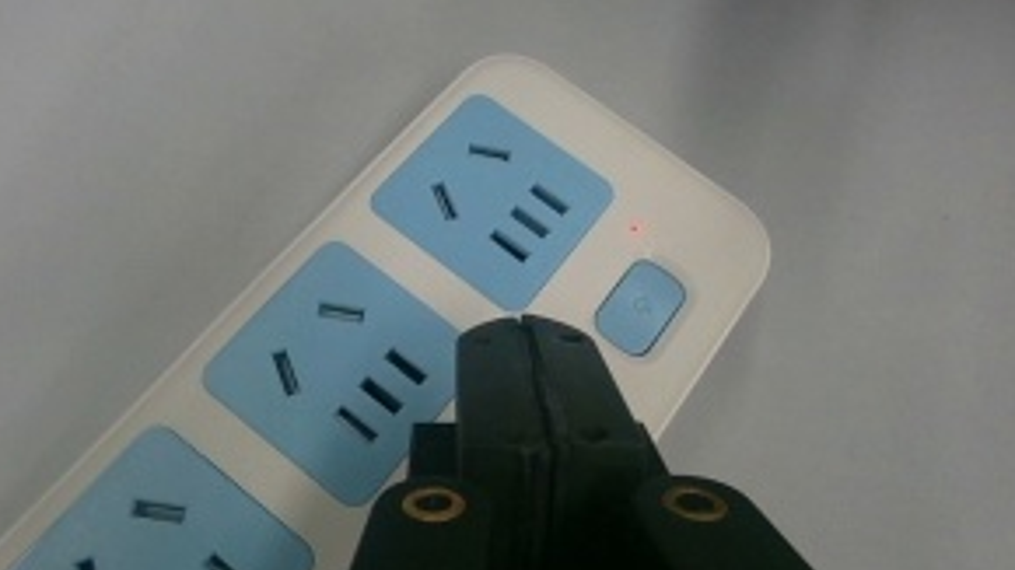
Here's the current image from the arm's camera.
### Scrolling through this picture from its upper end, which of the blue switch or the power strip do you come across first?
the power strip

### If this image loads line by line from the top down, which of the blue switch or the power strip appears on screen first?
the power strip

